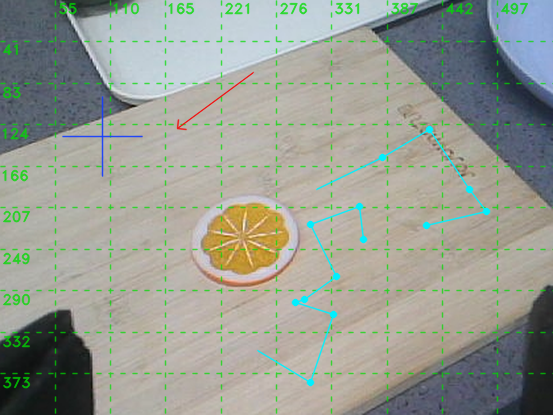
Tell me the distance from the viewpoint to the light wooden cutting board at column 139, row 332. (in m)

0.321

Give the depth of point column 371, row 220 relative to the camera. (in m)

0.355

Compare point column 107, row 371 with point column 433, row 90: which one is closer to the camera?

point column 107, row 371

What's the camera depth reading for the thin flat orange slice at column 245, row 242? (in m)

0.347

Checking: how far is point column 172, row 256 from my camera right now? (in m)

0.349

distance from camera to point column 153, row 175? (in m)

0.387

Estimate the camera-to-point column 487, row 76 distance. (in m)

0.440

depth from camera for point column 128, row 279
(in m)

0.341

